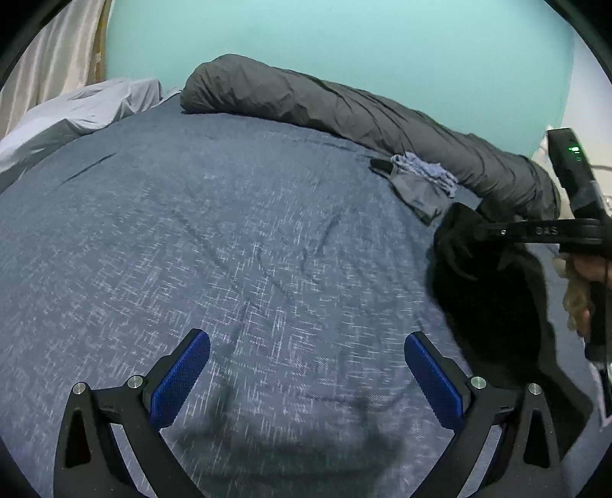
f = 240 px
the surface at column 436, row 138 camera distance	71.1 cm
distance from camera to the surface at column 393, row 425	16.5 cm
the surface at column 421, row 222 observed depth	44.2 cm
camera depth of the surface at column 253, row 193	36.1 cm
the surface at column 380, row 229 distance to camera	37.4 cm
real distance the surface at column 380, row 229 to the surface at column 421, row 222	13.7 cm
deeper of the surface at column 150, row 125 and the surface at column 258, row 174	the surface at column 150, row 125
